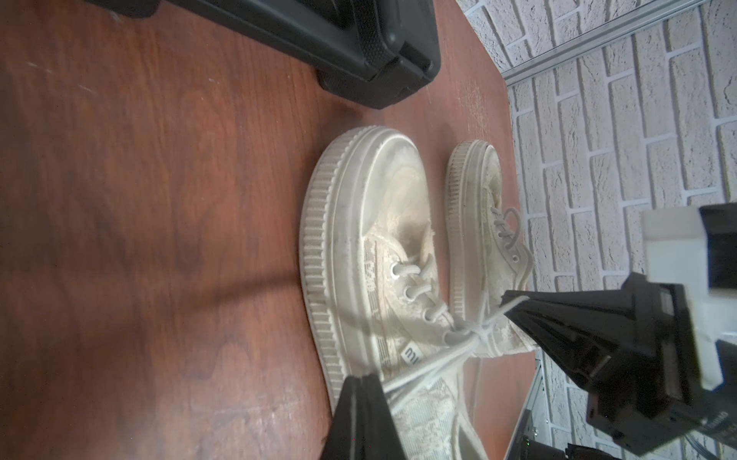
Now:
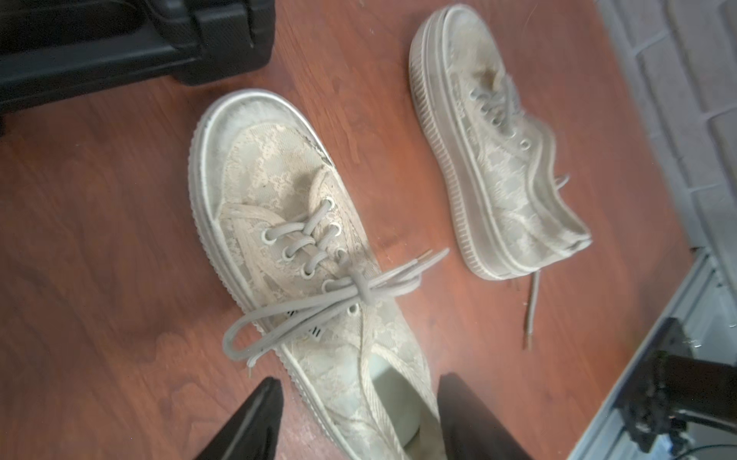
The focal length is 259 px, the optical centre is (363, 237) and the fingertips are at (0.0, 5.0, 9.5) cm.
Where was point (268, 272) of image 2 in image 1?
[393, 306]
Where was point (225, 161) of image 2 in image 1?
[388, 187]
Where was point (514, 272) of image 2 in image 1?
[490, 354]
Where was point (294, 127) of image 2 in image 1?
[423, 181]
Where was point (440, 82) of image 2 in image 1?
[475, 190]
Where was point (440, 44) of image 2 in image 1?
[480, 164]
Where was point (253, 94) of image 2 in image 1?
[408, 138]
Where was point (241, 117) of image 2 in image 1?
[403, 155]
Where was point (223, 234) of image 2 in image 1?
[364, 254]
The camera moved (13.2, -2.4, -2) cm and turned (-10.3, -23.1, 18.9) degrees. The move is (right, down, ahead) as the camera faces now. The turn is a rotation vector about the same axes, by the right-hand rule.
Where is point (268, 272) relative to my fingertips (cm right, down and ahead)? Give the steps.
Same point in image 1: (393, 306)
Lens distortion: small
Without the rotation = (393, 306) rotated by (10.3, 23.1, -18.9) degrees = (523, 231)
Disparity in x = 523 − 268 = 255 px
Pixels from centre = 523 − 363 = 160 px
Depth = (focal length × move right − pixels from centre × move ahead) ÷ disparity = (259 × 13.2 − 160 × (-2)) ÷ 255 = (3418.8 − (-320)) ÷ 255 = 3738.8 ÷ 255 = 14.7 cm
Right of the camera = (x − centre x) × depth ÷ focal length = (268 − 363) × 14.7 ÷ 259 = -5.4 cm
Down from the camera = (y − centre y) × depth ÷ focal length = (272 − 237) × 14.7 ÷ 259 = 2.0 cm
Offset = (right, down, depth) − fingertips = (-5.4, 2.0, 14.7) − (0.0, 5.0, 9.5) = (-5.4, -3.0, 5.2) cm
Is that point where the fingertips would close? no
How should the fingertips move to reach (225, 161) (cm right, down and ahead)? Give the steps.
Same point in image 1: (388, 187)
Lens distortion: small
Without the rotation = (388, 187) rotated by (10.3, 23.1, -18.9) degrees = (477, 101)
Disparity in x = 477 − 225 = 252 px
Pixels from centre = 477 − 363 = 114 px
Depth = (focal length × move right − pixels from centre × move ahead) ÷ disparity = (259 × 13.2 − 114 × (-2)) ÷ 252 = (3418.8 − (-228)) ÷ 252 = 3646.8 ÷ 252 = 14.5 cm
Right of the camera ≈ -7.7 cm
Down from the camera ≈ -4.0 cm
Offset = (right, down, depth) − fingertips = (-7.7, -4.0, 14.5) − (0.0, 5.0, 9.5) = (-7.7, -9.0, 5.0) cm
Is that point where the fingertips would close? no
